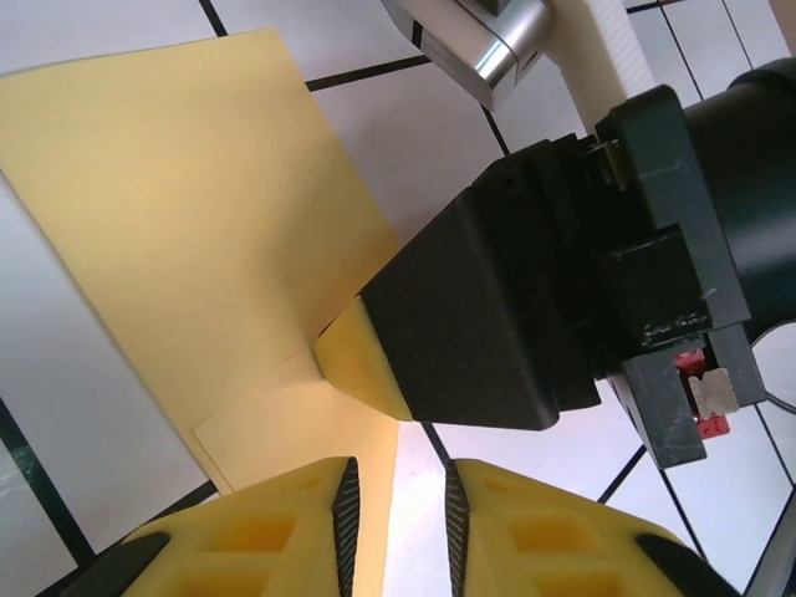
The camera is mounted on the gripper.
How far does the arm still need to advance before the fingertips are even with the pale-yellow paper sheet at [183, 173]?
7.9cm
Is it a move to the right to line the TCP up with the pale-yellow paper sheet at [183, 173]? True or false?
false
